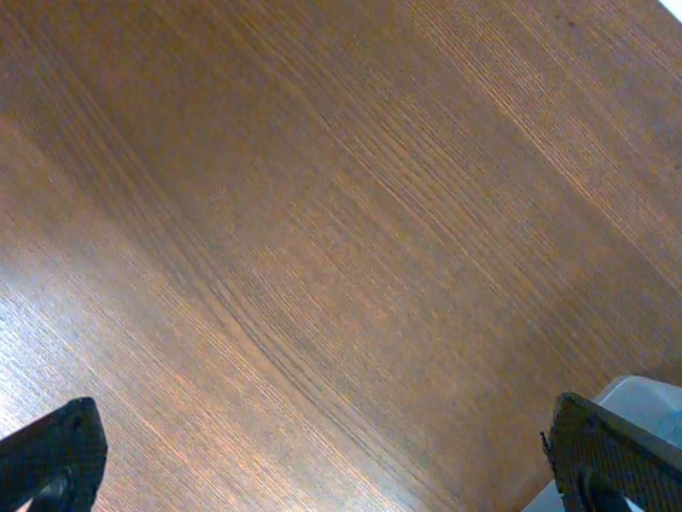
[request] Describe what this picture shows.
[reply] A brown wood-grain surface fills most of the view, with dark gripper fingers at the lower corners, a pale, translucent-looking object at the lower right and a bit of something white at the upper right.
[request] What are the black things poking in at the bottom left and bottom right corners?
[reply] Gripper fingers
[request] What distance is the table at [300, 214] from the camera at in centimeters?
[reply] About 36.7 cm
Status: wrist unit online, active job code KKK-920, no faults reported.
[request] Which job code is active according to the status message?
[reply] The active job code is KKK-920.
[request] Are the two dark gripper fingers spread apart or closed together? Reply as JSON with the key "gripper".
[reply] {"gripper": "spread apart"}
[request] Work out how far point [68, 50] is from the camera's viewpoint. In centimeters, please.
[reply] About 36.2 cm
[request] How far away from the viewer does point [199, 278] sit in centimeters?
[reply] About 36.6 cm
